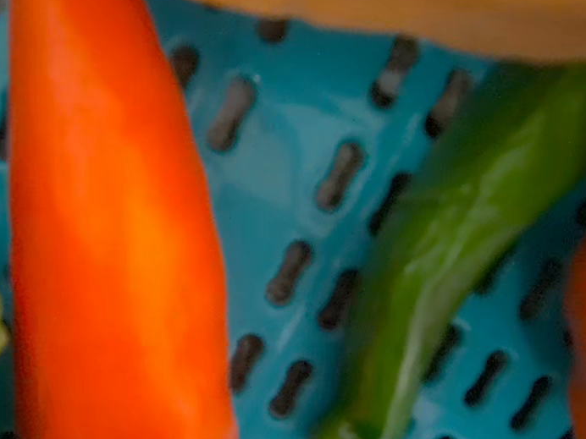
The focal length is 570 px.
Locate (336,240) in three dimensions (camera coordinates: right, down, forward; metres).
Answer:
(0.006, 0.003, 0.090)

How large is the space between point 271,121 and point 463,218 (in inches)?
1.10

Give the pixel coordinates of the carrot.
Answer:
(115, 304)

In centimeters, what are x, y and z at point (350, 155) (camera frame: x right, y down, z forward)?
(0.7, -0.9, 9.2)

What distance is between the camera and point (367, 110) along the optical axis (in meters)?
0.089

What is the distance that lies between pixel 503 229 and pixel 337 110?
0.086 ft

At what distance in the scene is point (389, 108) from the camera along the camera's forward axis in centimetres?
9.0

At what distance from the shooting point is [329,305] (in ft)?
0.304

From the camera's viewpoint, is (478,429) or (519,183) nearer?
(519,183)

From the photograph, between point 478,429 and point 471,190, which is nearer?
point 471,190

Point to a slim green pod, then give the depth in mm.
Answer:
[441, 269], 79 mm

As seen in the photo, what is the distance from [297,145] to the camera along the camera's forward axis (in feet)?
0.285

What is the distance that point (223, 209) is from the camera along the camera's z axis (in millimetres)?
85

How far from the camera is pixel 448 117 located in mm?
90

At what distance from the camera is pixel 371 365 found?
0.268ft

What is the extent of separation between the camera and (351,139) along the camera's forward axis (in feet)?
0.293

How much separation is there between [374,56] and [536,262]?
0.127ft
